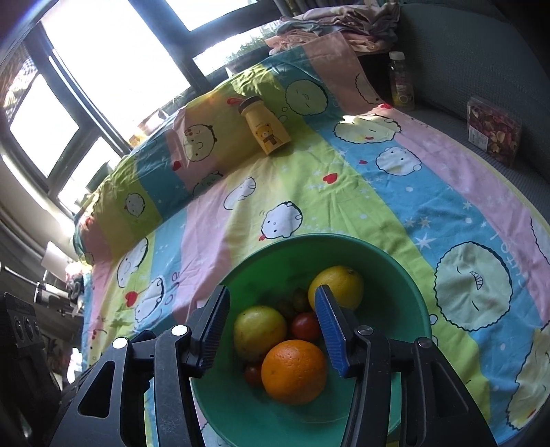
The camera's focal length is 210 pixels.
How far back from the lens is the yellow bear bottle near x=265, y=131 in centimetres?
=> About 41.8 cm.
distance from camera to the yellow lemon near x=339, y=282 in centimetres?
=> I'd estimate 18.1 cm.
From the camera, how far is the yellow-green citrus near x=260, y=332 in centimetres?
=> 18.9 cm, roughly.
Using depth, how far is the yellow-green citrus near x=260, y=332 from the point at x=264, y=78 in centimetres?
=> approx 55.0 cm
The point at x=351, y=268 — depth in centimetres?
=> That's 19.0 cm.
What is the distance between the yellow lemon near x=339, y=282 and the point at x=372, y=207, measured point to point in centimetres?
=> The distance is about 14.5 cm.
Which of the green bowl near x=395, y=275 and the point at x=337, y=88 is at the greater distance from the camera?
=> The point at x=337, y=88 is farther.
